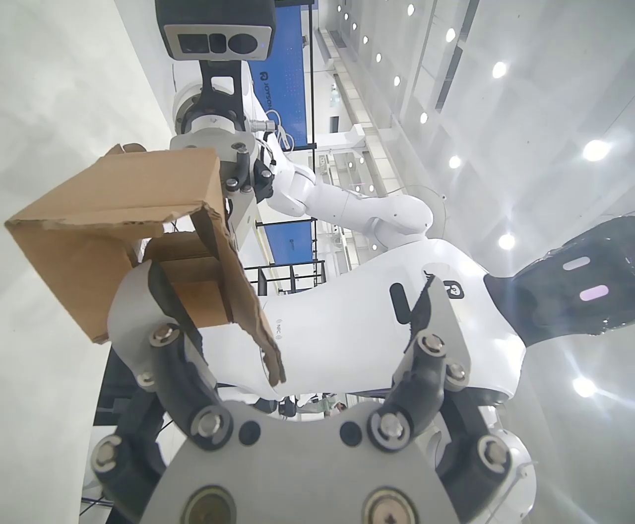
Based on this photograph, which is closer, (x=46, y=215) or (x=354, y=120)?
(x=46, y=215)

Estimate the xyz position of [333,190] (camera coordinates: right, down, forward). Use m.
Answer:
(0.067, -0.172, 0.542)

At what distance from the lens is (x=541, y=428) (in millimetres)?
3184

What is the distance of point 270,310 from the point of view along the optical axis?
1.585 ft

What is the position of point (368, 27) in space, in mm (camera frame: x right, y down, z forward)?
(1556, -5753, 5342)

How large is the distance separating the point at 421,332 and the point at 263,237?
4223 millimetres

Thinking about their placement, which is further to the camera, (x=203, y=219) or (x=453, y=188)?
(x=453, y=188)

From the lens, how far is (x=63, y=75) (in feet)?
0.888

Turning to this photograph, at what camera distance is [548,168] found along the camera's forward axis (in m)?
2.784

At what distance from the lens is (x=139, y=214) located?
0.090 meters

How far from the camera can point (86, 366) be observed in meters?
0.289

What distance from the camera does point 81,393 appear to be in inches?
10.80

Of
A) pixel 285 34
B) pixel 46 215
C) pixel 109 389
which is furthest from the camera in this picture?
pixel 285 34

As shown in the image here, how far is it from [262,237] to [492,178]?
381.5cm

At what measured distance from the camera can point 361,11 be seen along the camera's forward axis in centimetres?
533.6

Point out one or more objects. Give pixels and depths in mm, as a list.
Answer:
- carton [114,198]: 99 mm

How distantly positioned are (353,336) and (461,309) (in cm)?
16.6

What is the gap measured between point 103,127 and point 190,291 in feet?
1.353
